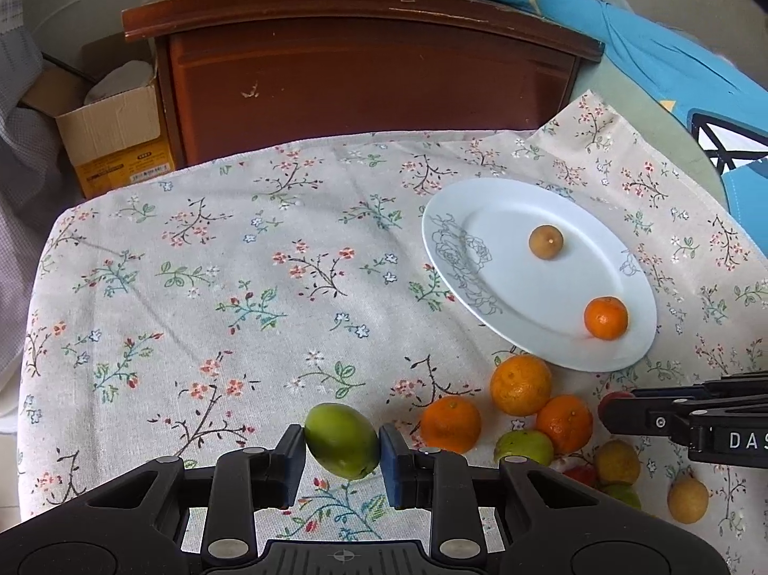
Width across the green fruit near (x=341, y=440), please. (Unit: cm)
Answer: approximately 3.3 centimetres
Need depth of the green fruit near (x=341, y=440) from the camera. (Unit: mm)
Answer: approximately 140 millimetres
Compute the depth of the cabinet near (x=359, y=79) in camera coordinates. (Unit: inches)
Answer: approximately 11.9 inches
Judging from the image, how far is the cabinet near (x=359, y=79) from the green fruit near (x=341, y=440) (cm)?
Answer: approximately 31.6 centimetres
